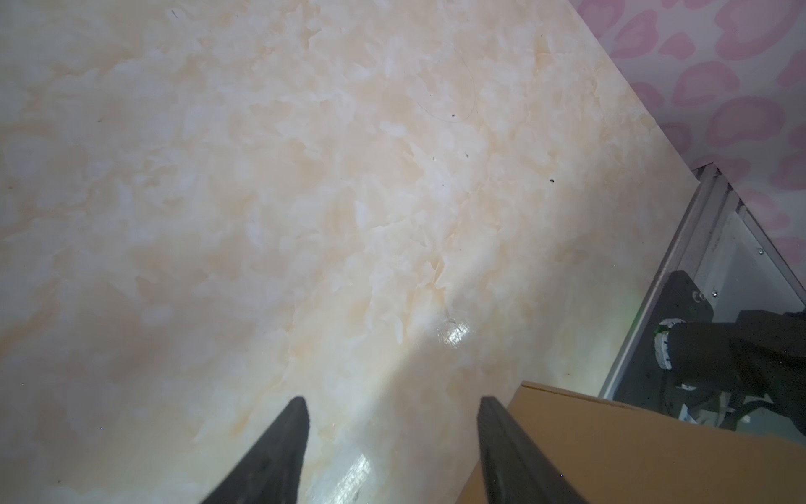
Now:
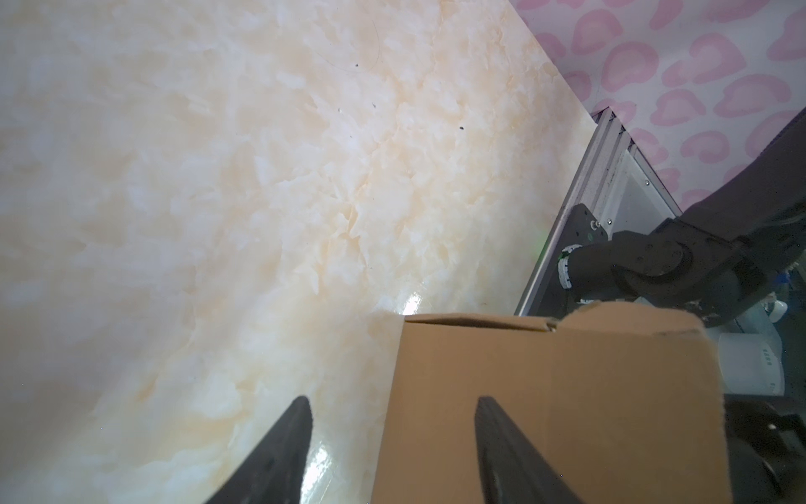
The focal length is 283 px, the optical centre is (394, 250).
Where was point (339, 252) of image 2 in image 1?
[424, 302]
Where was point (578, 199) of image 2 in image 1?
[677, 265]
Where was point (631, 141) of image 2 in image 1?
[740, 202]
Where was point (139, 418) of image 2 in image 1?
[231, 452]
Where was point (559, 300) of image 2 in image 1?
[655, 381]
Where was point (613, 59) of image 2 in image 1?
[724, 113]
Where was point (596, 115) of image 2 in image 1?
[696, 170]
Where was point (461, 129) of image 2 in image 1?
[551, 181]
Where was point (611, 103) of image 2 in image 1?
[717, 159]
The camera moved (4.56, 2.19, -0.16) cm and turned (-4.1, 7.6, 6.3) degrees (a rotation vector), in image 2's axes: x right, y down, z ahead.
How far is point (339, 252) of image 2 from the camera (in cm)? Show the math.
Match in image 1: (424, 302)
Lens distortion: small
Without the rotation = (424, 302) rotated by (4.1, -7.6, -6.3) degrees = (391, 280)
Disparity in x = 391 - 339 = 52 px
Pixels from centre = 391 - 394 = -3 px
Depth = (focal length * move right - pixels from centre * move ahead) / disparity = (283 * 4.56 - (-3) * (-0.16)) / 52 = (1290.48 - 0.48) / 52 = 1290 / 52 = 24.8 cm
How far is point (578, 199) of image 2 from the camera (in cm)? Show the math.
Match in image 1: (677, 265)
Lens distortion: small
Without the rotation = (677, 265) rotated by (4.1, -7.6, -6.3) degrees = (610, 218)
Disparity in x = 610 - 578 = 32 px
Pixels from centre = 610 - 394 = 216 px
Depth = (focal length * move right - pixels from centre * move ahead) / disparity = (283 * 4.56 - 216 * (-0.16)) / 32 = (1290.48 - (-34.56)) / 32 = 1325.04 / 32 = 41.4 cm
